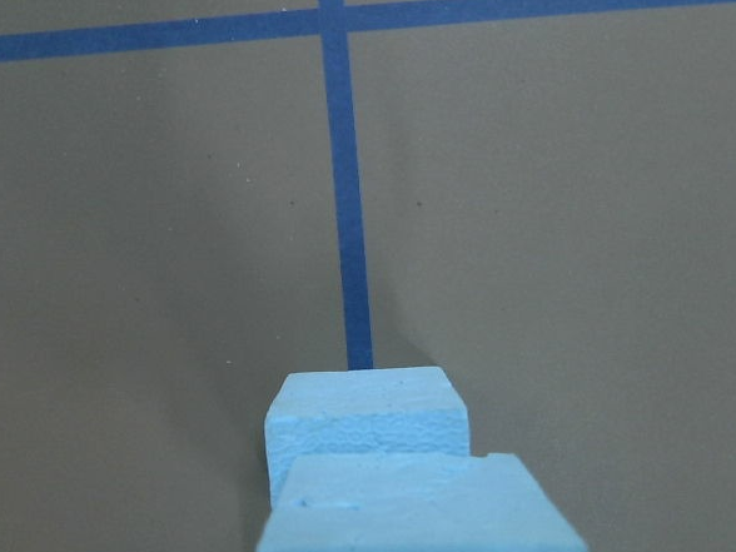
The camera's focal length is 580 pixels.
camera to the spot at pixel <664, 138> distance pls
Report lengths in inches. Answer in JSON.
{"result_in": 8.8}
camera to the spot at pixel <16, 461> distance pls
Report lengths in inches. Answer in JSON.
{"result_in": 8.9}
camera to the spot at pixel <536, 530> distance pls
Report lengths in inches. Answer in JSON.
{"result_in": 4.5}
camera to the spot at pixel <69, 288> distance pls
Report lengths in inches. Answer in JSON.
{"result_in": 8.8}
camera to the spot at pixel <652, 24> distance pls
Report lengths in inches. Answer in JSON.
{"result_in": 8.7}
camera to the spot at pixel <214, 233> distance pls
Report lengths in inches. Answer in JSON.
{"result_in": 8.8}
